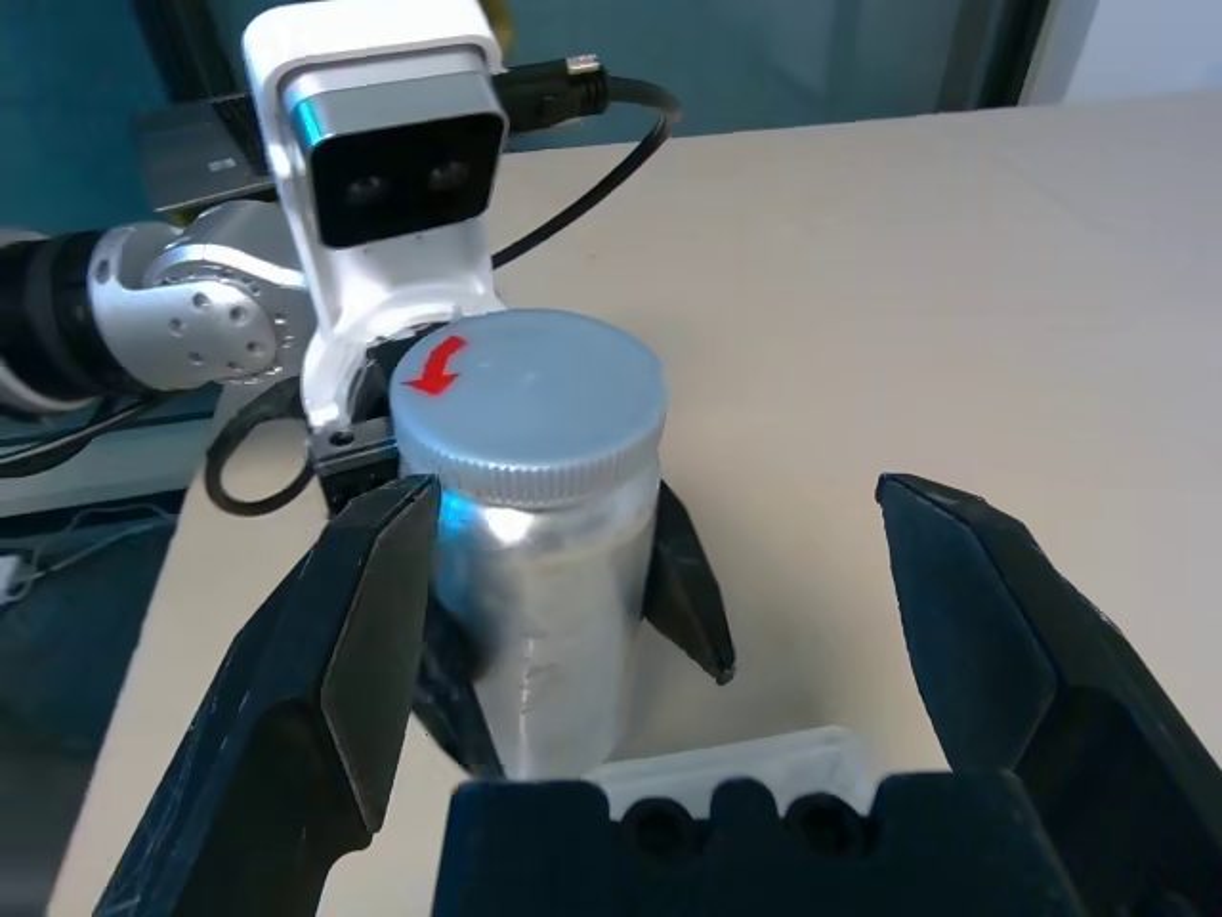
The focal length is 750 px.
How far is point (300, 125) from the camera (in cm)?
16.4
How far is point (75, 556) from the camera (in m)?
1.389
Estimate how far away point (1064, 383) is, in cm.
40.8
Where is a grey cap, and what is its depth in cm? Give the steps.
Pixel: (531, 409)
Opposite edges: (392, 408), (665, 408)
Span in the image = 665 - 392 = 273 px
Actual span ≈ 5.3 cm
Depth = focal length × actual span / span in the image = 750 × 5.3 / 273 = 14.6 cm
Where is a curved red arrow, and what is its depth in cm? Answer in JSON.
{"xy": [434, 381], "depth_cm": 15.0}
